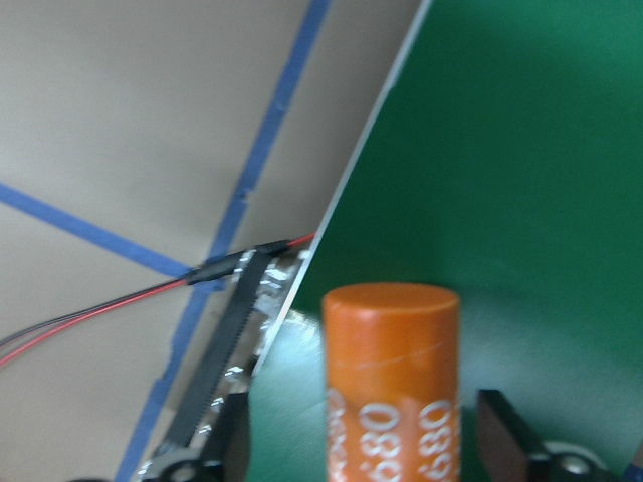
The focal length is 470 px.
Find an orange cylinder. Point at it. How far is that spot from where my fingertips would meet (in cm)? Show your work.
Where the fingertips would meet: pixel (360, 409), depth ≈ 16.0 cm
Orange cylinder: pixel (392, 331), depth ≈ 14.3 cm
Forward = object depth - fingertip depth = 14.3 - 16.0 = -1.7 cm
Right of the fingertips ≈ 0.8 cm
Down from the fingertips ≈ -3.0 cm
Straight-line distance = sqrt(forward^2 + right^2 + down^2) = sqrt((-1.7)^2 + 0.8^2 + (-3.0)^2) = 3.5 cm
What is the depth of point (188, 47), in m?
0.247
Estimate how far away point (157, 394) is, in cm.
26.5
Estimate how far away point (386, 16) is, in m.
0.242
